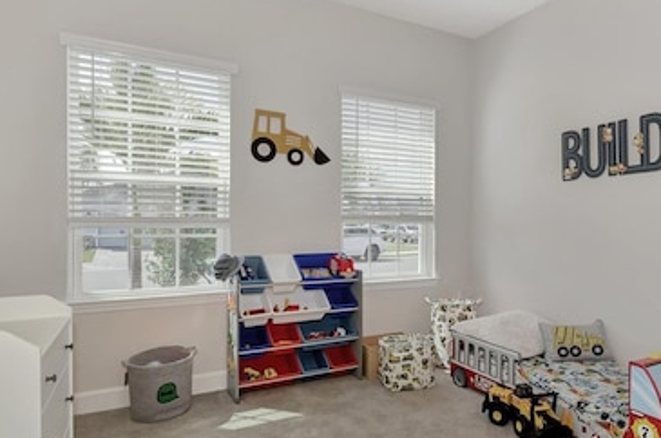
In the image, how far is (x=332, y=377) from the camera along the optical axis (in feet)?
11.9

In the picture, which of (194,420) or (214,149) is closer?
(194,420)

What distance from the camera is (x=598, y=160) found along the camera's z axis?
3.09 metres

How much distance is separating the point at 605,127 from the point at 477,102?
150 centimetres

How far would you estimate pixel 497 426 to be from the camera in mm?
2667

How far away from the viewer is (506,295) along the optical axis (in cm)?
395

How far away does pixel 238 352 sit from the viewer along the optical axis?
3236mm

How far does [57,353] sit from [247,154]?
1.94m

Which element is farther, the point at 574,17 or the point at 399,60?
the point at 399,60

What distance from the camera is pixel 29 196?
10.4ft

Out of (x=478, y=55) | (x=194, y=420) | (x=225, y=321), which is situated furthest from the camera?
(x=478, y=55)

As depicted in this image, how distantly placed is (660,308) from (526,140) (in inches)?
65.4

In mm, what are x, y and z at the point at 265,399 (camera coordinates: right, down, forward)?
(-404, 1195, 3299)

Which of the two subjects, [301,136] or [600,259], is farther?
[301,136]

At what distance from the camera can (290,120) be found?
12.4ft

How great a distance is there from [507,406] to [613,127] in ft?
6.34

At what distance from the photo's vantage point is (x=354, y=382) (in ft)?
11.5

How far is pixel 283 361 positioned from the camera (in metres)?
3.59

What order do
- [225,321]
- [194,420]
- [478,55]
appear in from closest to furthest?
[194,420], [225,321], [478,55]

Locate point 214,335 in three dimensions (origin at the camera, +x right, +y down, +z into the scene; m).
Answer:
(-0.78, 0.82, 3.53)

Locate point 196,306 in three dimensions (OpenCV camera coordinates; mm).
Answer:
(-886, 604, 3497)

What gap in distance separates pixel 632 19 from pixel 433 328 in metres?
2.74

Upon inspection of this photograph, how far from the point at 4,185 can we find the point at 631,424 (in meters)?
3.63
